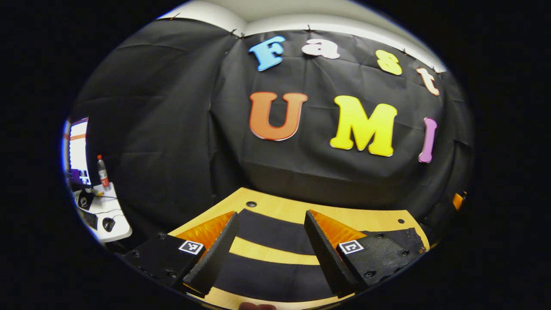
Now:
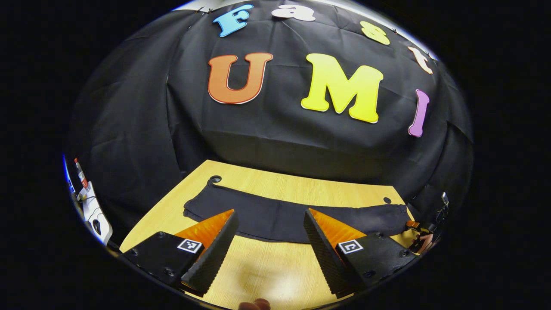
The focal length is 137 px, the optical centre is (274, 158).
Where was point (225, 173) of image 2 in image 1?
[259, 200]
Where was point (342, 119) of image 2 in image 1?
[363, 155]
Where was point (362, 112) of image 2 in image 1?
[380, 147]
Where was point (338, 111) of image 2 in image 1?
[360, 148]
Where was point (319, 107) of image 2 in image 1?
[344, 146]
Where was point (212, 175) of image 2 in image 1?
[247, 200]
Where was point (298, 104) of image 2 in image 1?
[328, 143]
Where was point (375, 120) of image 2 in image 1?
[390, 154]
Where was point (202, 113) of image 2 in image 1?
[243, 145]
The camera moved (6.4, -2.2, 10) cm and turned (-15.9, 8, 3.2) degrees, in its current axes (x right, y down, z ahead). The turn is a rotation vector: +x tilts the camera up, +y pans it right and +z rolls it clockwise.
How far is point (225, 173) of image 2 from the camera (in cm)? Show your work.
In image 1: (259, 200)
Lens distortion: too large to triangulate
Estimated depth ~ 59.2 cm
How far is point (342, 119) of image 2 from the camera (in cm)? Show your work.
In image 1: (363, 155)
Lens distortion: too large to triangulate
Estimated depth ~ 49.8 cm
